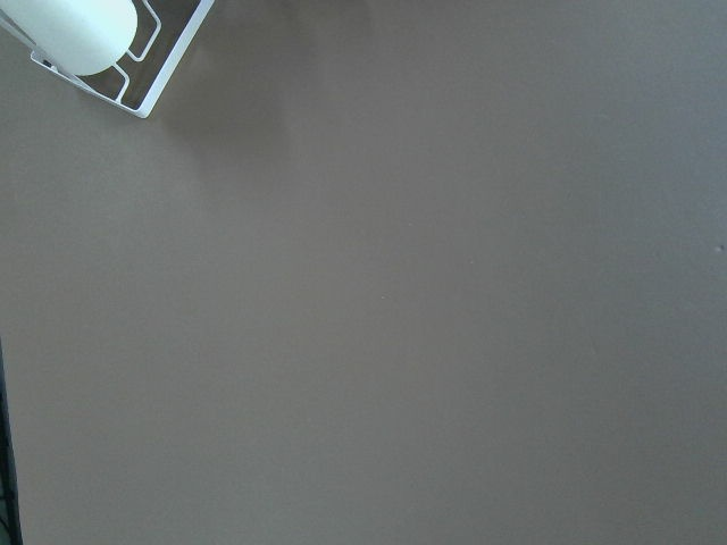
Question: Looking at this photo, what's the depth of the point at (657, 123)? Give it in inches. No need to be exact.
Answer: Somewhere near 17 inches.

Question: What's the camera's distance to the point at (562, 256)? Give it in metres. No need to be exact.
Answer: Depth: 0.42 metres.

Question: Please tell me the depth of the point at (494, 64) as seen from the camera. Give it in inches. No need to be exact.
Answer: I'd estimate 18 inches.

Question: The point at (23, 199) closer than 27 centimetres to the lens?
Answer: No

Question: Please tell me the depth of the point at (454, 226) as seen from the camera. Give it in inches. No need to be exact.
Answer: Depth: 17 inches.

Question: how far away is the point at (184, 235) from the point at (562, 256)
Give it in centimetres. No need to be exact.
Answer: Roughly 32 centimetres.

